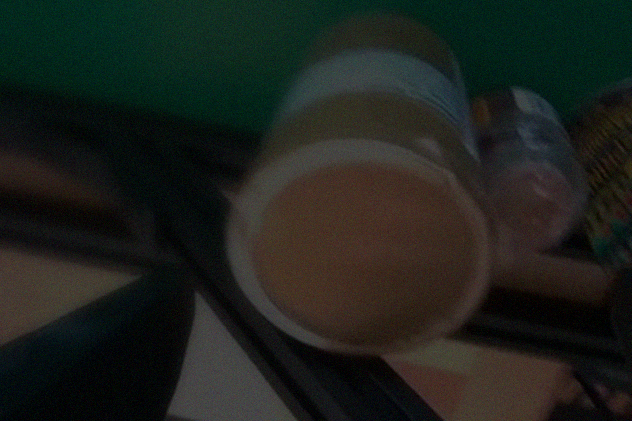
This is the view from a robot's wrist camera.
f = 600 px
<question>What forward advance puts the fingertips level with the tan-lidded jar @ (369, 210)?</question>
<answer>2.2 cm</answer>
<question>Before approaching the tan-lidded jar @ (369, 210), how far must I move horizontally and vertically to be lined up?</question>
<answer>left by 0.2 cm, up by 0.7 cm</answer>
